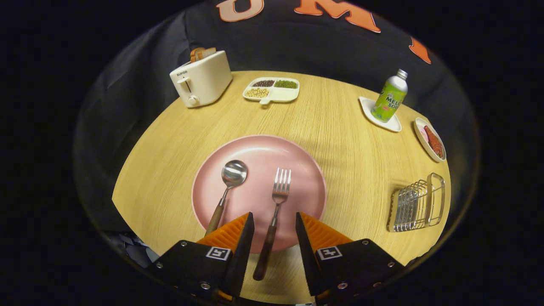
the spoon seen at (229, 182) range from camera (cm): 22.1
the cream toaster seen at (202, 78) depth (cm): 27.4
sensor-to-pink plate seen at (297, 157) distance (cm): 23.9
